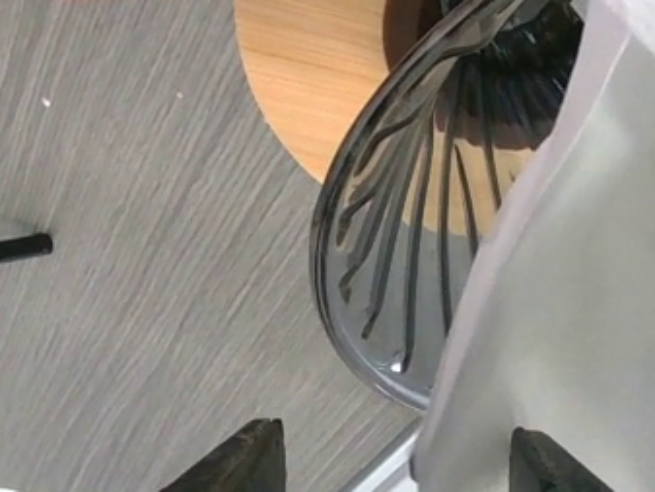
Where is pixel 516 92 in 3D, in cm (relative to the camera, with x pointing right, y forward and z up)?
(4.2, 18.5, 3.3)

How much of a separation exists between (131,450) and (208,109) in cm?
22.9

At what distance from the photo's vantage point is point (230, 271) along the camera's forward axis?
1.188 ft

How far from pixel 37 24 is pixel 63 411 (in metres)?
0.22

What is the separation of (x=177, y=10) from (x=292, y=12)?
0.12m

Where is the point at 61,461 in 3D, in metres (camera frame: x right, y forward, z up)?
(-0.146, 0.467, -0.119)

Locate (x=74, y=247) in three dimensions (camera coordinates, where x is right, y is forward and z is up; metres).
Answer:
(-0.101, 0.353, -0.002)

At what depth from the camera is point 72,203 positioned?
1.105 ft

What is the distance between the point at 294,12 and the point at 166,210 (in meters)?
0.18

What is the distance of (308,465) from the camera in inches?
18.51

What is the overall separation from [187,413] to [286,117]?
0.28 meters

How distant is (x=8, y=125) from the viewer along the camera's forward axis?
31.2 centimetres

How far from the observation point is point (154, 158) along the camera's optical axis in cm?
32.1

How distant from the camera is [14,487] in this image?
48.7cm

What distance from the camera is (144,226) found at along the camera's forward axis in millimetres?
345

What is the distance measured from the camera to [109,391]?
423 millimetres

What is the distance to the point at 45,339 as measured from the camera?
15.51 inches

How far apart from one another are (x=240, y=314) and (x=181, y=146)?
93 millimetres

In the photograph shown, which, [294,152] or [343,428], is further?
[343,428]
